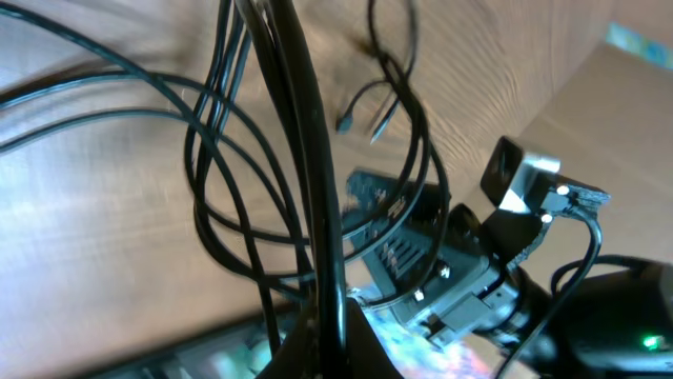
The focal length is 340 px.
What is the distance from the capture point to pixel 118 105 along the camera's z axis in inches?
7.14

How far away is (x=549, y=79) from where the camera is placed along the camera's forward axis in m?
0.716

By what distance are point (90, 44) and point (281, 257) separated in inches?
12.56

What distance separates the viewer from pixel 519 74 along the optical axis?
22.47 inches

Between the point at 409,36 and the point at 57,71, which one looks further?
the point at 409,36

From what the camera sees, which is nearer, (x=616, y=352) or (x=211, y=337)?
(x=616, y=352)

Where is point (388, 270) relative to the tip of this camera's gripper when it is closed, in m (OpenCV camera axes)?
(0.032, 0.014, 0.109)

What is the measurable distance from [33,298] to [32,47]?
6.81 inches

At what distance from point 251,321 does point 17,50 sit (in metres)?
0.418

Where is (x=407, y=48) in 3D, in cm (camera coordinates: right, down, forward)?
(6.5, -13.2, 31.7)

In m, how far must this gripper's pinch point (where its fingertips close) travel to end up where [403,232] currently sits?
0.114

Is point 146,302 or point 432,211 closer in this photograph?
point 432,211

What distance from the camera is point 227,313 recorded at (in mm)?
437

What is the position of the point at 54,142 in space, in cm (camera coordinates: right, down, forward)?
(-14.5, -2.4, 17.3)

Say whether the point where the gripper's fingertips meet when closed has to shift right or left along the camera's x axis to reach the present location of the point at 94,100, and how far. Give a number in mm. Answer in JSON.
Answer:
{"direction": "left", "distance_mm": 123}

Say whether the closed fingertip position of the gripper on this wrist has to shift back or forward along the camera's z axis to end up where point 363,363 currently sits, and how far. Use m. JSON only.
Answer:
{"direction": "back", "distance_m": 0.036}

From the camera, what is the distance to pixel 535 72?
0.618 metres

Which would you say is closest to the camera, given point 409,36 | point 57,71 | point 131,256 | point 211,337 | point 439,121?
point 57,71

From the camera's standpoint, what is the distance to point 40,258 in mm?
210

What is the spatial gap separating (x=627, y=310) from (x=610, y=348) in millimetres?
27

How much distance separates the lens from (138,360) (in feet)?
1.178

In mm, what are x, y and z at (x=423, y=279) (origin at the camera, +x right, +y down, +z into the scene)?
(49, 51, 195)

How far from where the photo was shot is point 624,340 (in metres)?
0.196

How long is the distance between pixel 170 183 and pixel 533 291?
0.262 metres

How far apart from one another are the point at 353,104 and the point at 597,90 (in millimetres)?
791

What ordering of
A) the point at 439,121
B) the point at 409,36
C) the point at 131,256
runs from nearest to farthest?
the point at 131,256
the point at 409,36
the point at 439,121

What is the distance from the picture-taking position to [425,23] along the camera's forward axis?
31.0cm
